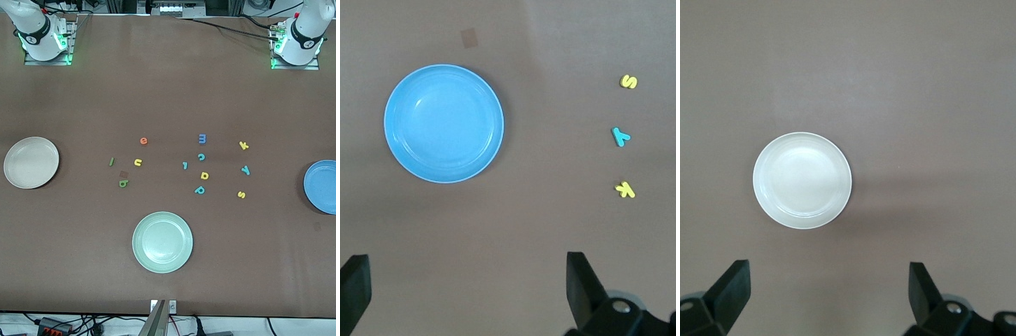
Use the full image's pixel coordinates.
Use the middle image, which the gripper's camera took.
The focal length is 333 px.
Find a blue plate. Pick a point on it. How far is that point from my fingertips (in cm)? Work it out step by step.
Where the fingertips would meet: at (470, 259), depth ≈ 16.4 cm
Blue plate: at (443, 124), depth ≈ 56.6 cm
Ahead = object depth − fingertip depth = 56.6 − 16.4 = 40.2 cm
Right of the fingertips ≈ -7.1 cm
Down from the fingertips ≈ -7.8 cm
Straight-line distance = √(ahead² + right² + down²) = √(40.2² + (-7.1)² + (-7.8)²) = 41.6 cm
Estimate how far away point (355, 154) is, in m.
0.583
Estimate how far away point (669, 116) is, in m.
0.565
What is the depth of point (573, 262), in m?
0.139
